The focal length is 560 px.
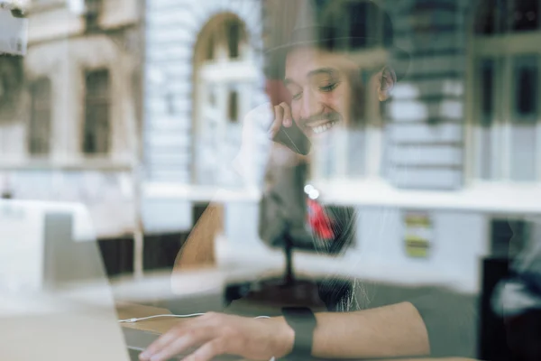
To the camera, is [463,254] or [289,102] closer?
[289,102]

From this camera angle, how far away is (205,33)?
5359mm

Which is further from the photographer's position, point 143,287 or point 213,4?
point 213,4

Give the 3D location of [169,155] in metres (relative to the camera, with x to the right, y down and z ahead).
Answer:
(-0.96, -0.24, 5.40)

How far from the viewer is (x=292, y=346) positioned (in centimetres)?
50

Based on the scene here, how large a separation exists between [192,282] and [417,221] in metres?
3.13

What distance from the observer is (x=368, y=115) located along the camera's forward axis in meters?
4.12

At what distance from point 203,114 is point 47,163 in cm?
267

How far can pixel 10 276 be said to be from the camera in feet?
8.52

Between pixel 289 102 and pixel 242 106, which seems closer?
pixel 289 102

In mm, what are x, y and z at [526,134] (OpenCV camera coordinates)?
(1712, -311, 3768)

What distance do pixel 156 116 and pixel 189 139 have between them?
58cm

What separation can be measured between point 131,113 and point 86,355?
571 centimetres

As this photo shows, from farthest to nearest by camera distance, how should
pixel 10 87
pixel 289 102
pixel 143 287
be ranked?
pixel 10 87 > pixel 143 287 > pixel 289 102

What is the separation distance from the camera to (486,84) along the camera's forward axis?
3.99 m

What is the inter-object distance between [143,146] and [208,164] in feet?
3.05

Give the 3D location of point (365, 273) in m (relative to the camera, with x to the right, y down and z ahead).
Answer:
(0.12, 0.12, 0.71)

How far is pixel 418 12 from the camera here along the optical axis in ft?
12.9

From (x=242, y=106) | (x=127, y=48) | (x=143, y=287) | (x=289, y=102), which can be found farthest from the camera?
(x=127, y=48)

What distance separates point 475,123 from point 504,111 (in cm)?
20

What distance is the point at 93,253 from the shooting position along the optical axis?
111 cm

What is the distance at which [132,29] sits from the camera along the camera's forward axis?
6.23 meters

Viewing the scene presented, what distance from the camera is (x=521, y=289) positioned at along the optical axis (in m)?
0.90
